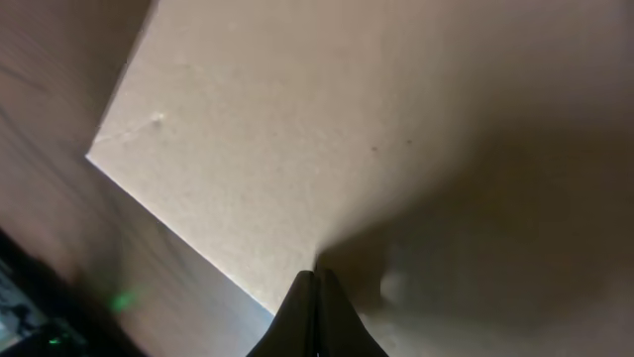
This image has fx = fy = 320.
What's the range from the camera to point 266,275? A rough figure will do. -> The depth is 10 cm.
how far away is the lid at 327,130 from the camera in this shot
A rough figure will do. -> 9 cm, roughly.
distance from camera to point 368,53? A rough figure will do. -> Roughly 8 cm.
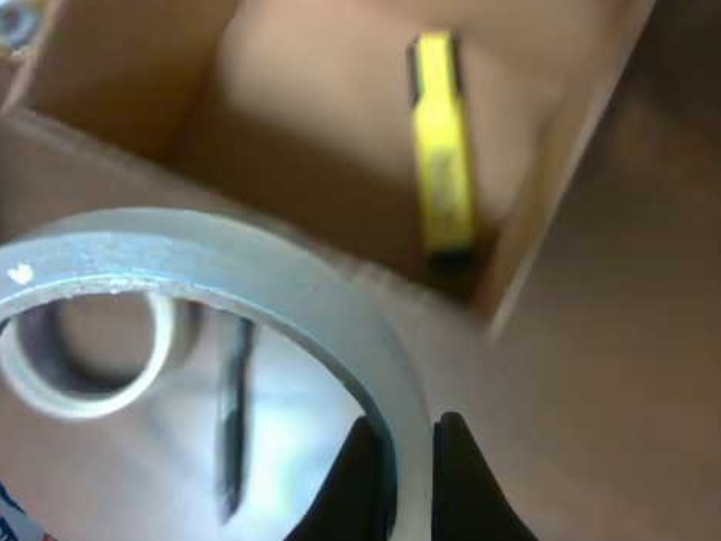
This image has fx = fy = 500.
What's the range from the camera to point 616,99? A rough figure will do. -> The depth is 25 cm.
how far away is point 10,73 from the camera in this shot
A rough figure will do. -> 29 cm, roughly.
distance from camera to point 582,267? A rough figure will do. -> Roughly 25 cm.
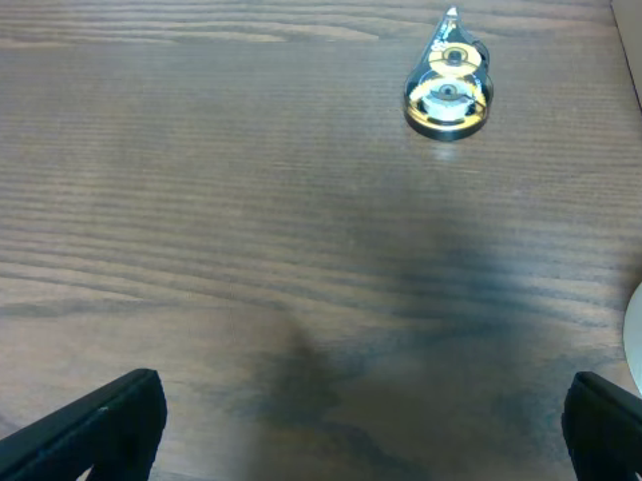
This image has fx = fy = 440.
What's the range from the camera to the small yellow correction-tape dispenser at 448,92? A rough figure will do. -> The depth is 22 cm.
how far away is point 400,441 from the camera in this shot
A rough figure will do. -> 16 cm, roughly.
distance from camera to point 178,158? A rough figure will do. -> Roughly 25 cm.
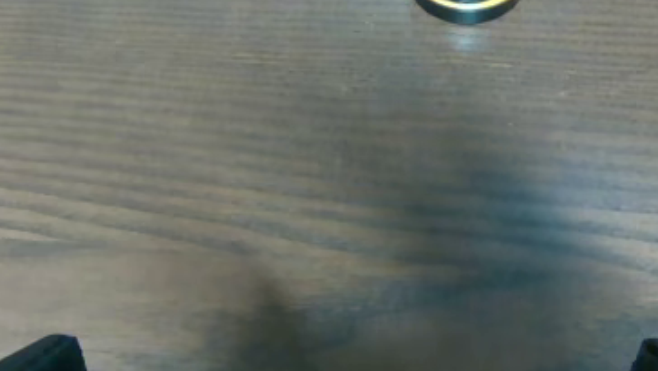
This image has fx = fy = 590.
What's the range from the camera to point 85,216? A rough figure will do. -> The depth is 21 cm.
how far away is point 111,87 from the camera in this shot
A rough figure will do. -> 23 cm, roughly.
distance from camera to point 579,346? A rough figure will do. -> Roughly 17 cm.
